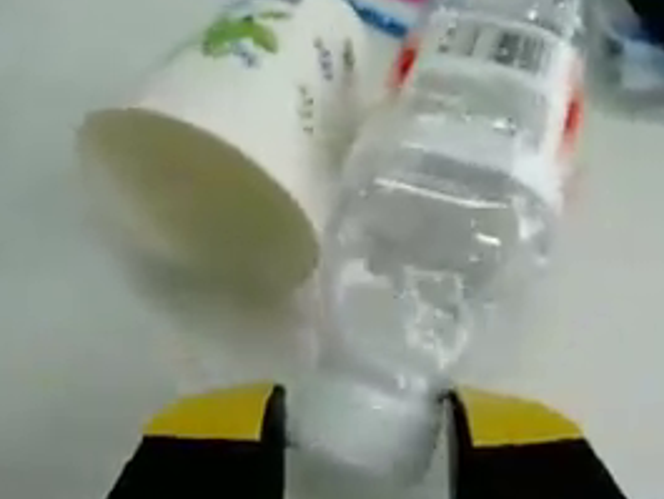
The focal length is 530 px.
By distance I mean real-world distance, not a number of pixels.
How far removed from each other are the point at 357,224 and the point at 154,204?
62mm

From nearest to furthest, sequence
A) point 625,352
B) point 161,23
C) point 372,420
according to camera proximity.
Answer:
point 372,420 < point 625,352 < point 161,23

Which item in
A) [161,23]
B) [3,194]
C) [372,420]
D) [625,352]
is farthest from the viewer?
[161,23]

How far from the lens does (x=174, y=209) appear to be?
141 millimetres

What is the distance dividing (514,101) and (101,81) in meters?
0.193

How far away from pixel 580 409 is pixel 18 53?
0.322 m

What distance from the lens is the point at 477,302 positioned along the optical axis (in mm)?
111

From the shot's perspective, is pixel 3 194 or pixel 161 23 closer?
pixel 3 194

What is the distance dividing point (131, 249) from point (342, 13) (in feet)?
0.348

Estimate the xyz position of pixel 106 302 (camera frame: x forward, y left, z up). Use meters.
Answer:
(0.169, 0.076, -0.020)

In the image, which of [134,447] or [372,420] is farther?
[134,447]

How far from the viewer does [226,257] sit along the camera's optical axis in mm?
153

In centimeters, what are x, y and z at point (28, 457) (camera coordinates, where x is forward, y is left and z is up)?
(14.6, 9.9, -7.3)

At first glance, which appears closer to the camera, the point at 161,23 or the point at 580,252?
the point at 580,252

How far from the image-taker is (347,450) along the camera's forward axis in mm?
100

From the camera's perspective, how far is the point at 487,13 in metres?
0.125

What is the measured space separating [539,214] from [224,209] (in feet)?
0.249

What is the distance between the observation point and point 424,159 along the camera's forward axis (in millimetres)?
114

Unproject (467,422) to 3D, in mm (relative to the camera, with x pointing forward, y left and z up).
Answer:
(94, -25, -33)

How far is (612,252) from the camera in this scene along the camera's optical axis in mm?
142

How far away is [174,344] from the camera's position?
157 millimetres

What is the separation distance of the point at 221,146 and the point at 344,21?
0.063m

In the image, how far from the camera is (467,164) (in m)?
0.112
